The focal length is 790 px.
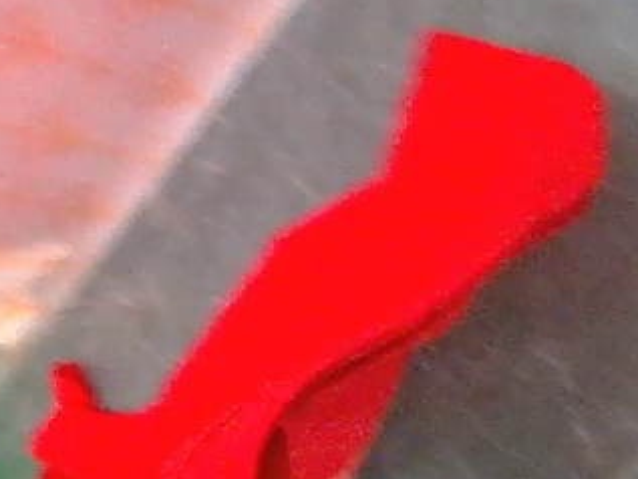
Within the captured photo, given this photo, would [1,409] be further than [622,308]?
Yes

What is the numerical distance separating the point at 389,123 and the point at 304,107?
0.075m

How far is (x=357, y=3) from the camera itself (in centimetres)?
52.3

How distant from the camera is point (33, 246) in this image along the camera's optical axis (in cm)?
67.3

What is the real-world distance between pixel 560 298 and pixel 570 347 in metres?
0.024

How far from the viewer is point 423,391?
45.9 centimetres

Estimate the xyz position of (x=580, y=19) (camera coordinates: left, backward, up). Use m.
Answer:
(-0.134, -0.421, 0.114)

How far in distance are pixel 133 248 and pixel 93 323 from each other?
0.084 m

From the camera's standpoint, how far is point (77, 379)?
2.255 ft

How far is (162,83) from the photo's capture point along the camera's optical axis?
59.8cm

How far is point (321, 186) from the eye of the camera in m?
0.526

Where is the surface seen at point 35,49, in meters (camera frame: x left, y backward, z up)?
(0.194, -0.521, 0.131)

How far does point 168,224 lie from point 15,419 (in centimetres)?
29.6

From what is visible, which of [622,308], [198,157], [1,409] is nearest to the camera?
[622,308]

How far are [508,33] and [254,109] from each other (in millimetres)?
201

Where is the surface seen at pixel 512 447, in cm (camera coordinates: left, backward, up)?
(-9.9, -42.1, -10.8)

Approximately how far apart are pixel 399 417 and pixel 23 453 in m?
0.446

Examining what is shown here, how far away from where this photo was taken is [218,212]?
1.940ft

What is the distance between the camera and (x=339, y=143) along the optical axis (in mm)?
520

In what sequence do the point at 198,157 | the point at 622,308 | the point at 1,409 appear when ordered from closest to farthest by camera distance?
1. the point at 622,308
2. the point at 198,157
3. the point at 1,409

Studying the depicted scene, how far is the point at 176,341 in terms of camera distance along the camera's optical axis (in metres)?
0.608

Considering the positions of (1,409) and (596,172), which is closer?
(596,172)
